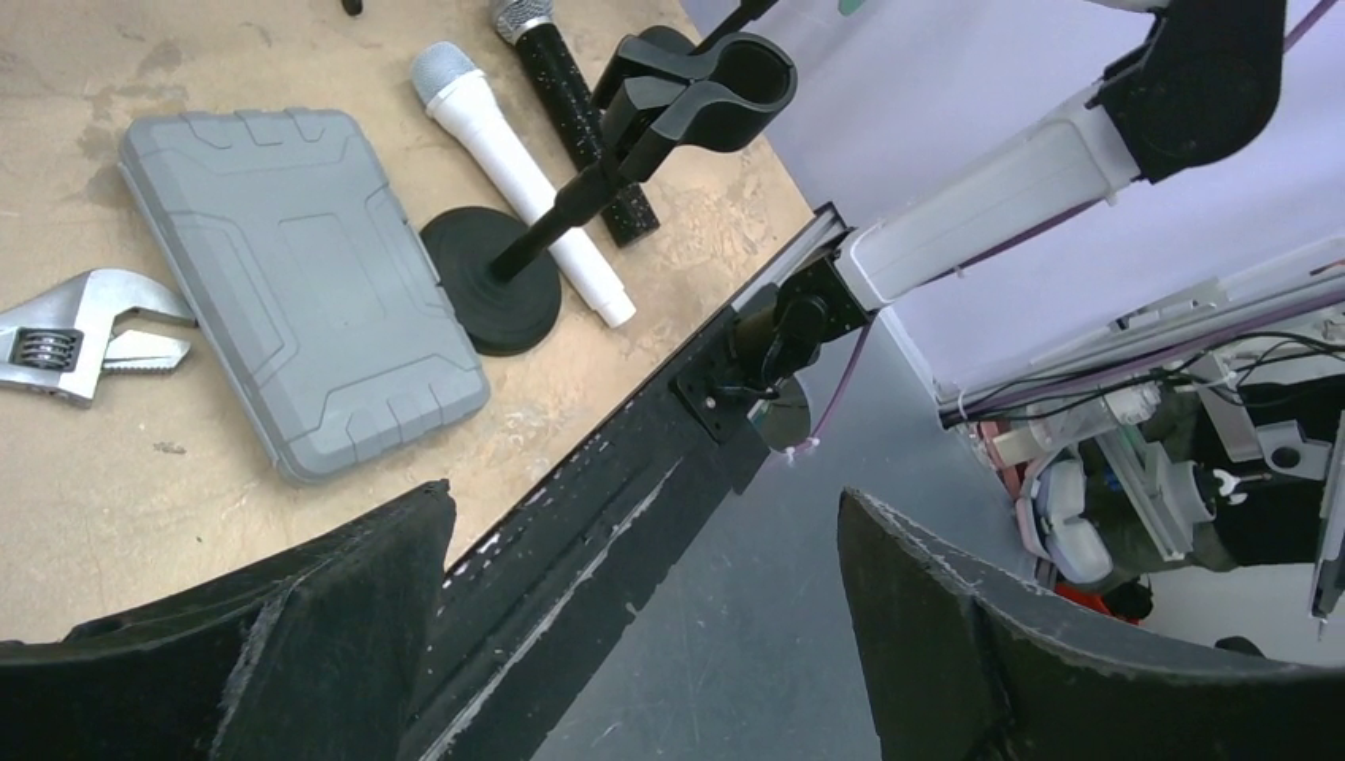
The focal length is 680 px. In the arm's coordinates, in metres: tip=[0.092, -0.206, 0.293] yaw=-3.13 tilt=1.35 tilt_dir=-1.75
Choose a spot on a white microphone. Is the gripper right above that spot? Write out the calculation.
White microphone: at (455, 95)
Spot straight below the gripper: (313, 615)
Gap right in the picture ≈ 0.007 m
Gap up in the picture ≈ 0.333 m
Picture right, in the arm's axes = (cos(yaw), sin(yaw)) = (cos(-3.13), sin(-3.13)) = (-1.000, -0.012)
Picture up, in the arm's axes = (-sin(yaw), cos(yaw)) = (0.012, -1.000)
Move = gap right · picture right + gap up · picture up = 0.007 · (-1.000, -0.012) + 0.333 · (0.012, -1.000) = (-0.003, -0.333) m
Target = tip + move = (0.092, -0.206) + (-0.003, -0.333) = (0.089, -0.539) m
Length of the move = √((-0.003)² + (-0.333)²) = 0.333 m
Lined up (within 0.02 m)? 0.333 ≥ 0.02, so no
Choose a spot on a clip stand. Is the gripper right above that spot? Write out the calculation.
Clip stand: at (703, 99)
Spot straight below the gripper: (313, 615)
Gap right in the picture ≈ 0.061 m
Gap up in the picture ≈ 0.205 m
Picture right, in the arm's axes = (cos(yaw), sin(yaw)) = (cos(-3.13), sin(-3.13)) = (-1.000, -0.012)
Picture up, in the arm's axes = (-sin(yaw), cos(yaw)) = (0.012, -1.000)
Move = gap right · picture right + gap up · picture up = 0.061 · (-1.000, -0.012) + 0.205 · (0.012, -1.000) = (-0.059, -0.206) m
Target = tip + move = (0.092, -0.206) + (-0.059, -0.206) = (0.033, -0.412) m
Length of the move = √((-0.059)² + (-0.206)²) = 0.214 m
Lined up (within 0.02 m)? 0.214 ≥ 0.02, so no
